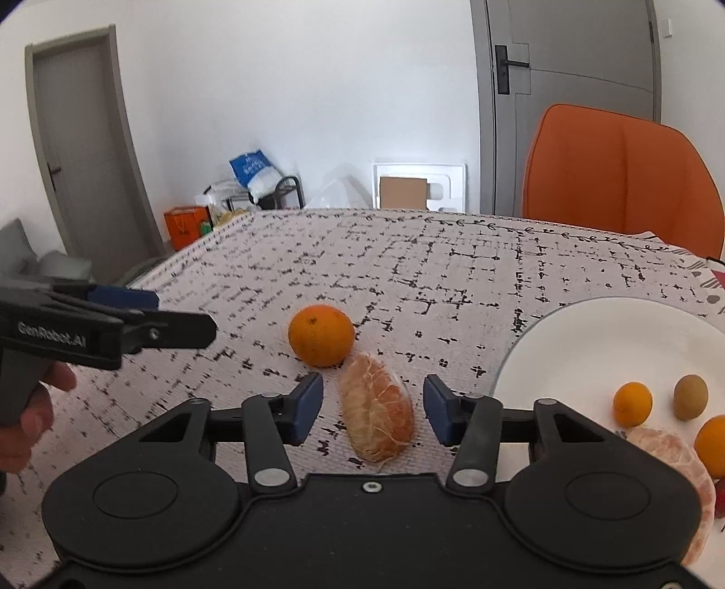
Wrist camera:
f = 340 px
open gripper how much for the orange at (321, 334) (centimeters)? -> 4.1 cm, roughly.
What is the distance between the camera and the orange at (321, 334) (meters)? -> About 0.204 m.
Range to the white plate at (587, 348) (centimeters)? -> I'd say 17.1 cm.
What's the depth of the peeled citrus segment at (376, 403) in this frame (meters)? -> It's roughly 0.169 m from the lens.
